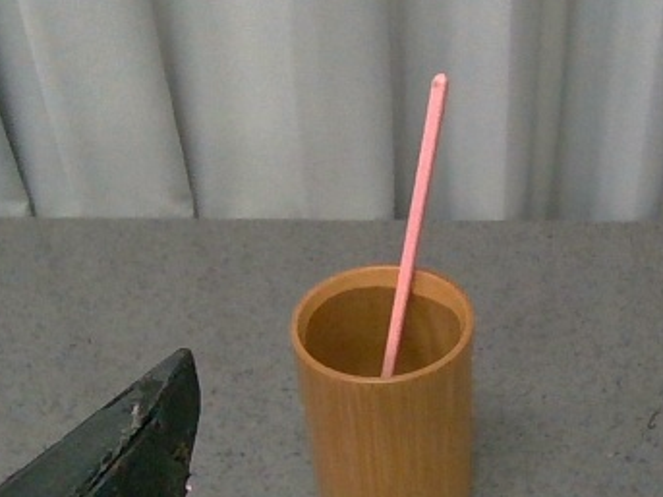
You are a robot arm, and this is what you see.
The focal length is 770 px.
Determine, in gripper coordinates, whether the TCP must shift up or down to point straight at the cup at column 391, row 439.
down
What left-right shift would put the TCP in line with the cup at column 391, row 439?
left: 0.028 meters
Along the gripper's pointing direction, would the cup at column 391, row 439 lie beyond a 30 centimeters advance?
nope
